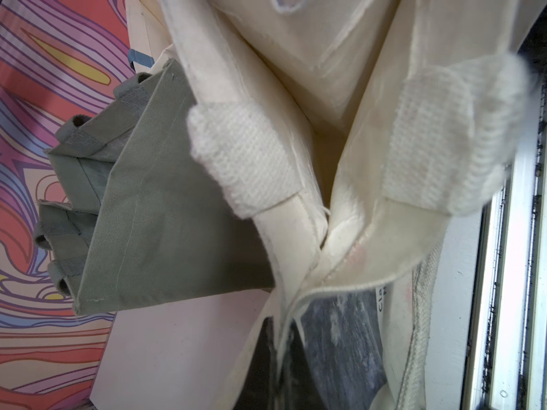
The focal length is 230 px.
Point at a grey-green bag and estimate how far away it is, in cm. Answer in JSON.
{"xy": [149, 240], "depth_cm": 21.1}
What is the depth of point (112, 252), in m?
0.184
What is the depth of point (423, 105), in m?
0.061
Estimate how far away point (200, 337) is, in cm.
46.2
